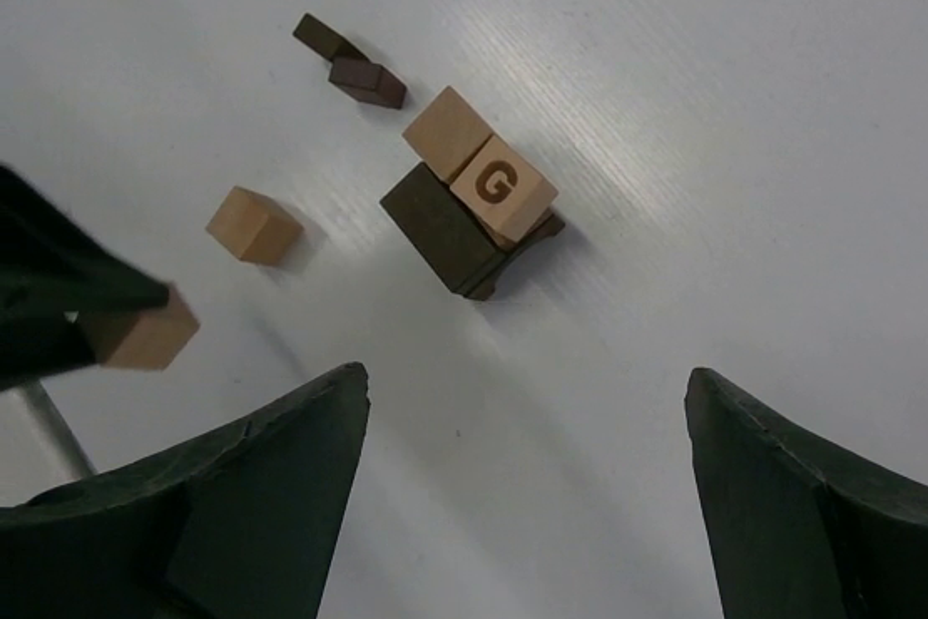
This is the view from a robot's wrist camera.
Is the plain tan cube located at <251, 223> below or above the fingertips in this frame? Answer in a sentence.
The plain tan cube located at <251, 223> appears above the fingertips in the frame.
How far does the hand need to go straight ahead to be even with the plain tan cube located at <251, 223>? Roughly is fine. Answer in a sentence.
Along the gripper's pointing direction, the plain tan cube located at <251, 223> lies ahead of the fingertips by 7 inches.
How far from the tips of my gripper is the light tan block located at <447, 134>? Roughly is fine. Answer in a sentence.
From the end effector fingertips to the light tan block located at <447, 134> it is 6 inches.
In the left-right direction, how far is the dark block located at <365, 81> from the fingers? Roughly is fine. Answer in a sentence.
The sideways correction needed to align the end effector with the dark block located at <365, 81> is 4 inches to the left.
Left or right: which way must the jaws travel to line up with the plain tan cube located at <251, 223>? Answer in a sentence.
To line up with the plain tan cube located at <251, 223>, the gripper must shift left.
